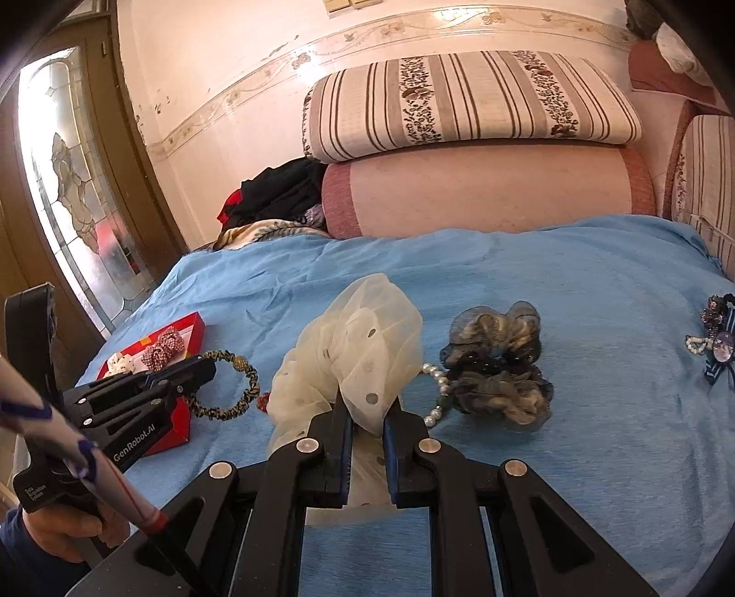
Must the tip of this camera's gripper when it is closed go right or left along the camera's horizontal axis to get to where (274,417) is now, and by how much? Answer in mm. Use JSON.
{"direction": "left", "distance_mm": 46}

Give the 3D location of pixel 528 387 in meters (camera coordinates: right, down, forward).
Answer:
(0.121, 0.051, 0.176)

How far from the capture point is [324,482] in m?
0.07

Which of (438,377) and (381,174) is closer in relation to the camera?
(438,377)

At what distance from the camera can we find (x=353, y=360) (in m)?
0.11

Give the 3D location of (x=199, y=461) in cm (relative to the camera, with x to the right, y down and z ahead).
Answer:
(-16.8, 14.9, 22.7)

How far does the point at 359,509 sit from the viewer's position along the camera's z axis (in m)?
0.10

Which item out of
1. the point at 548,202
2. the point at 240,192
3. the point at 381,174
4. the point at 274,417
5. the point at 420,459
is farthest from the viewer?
the point at 240,192

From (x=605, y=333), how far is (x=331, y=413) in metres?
0.30

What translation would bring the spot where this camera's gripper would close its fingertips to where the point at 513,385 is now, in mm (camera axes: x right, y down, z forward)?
(104, 12, 44)

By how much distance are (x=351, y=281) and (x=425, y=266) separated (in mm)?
111

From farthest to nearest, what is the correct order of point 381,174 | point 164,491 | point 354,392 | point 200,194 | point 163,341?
point 200,194, point 381,174, point 163,341, point 164,491, point 354,392

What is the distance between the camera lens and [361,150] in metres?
0.50

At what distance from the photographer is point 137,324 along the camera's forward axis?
565 mm

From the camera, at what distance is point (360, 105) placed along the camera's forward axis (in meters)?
0.46

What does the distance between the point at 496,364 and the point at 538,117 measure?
0.46 metres

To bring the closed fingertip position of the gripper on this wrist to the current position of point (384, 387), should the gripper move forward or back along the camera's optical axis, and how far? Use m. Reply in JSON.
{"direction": "back", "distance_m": 0.032}

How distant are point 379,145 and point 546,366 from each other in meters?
0.48

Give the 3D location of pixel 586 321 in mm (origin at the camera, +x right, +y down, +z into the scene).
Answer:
(248, 5, 240)

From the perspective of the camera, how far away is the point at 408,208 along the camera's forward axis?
539mm

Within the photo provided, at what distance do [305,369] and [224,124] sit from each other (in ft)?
3.62

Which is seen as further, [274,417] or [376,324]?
[274,417]

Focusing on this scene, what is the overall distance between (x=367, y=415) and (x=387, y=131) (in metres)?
0.51

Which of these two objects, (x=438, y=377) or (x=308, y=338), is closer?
(x=308, y=338)

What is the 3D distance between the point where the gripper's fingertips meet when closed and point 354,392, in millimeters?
31

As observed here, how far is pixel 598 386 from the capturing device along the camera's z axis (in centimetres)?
18.2

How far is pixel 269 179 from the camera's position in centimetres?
74.0
